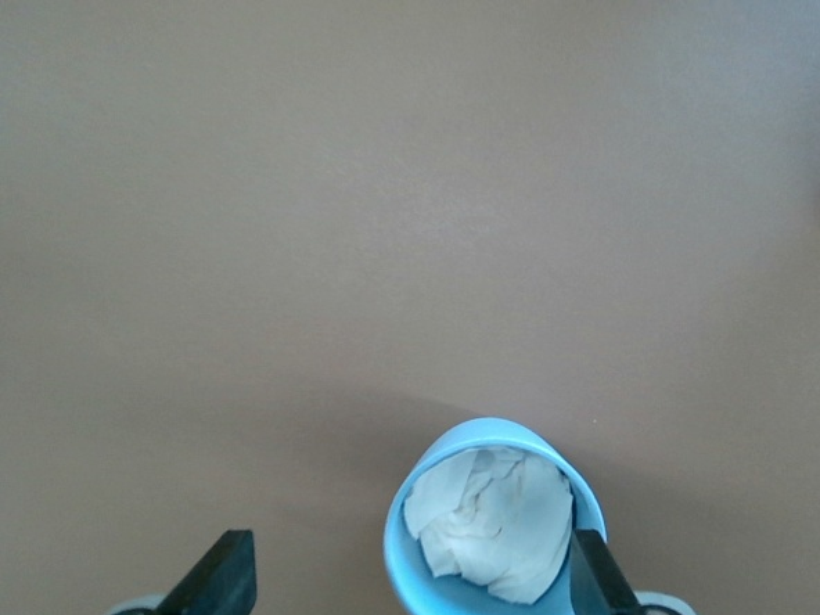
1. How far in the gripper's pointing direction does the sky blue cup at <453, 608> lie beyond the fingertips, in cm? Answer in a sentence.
In the gripper's forward direction, the gap from the tips to the sky blue cup at <453, 608> measures 3.9cm.
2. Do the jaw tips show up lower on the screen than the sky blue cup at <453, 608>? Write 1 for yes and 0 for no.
0.
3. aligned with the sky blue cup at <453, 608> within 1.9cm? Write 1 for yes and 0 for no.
0
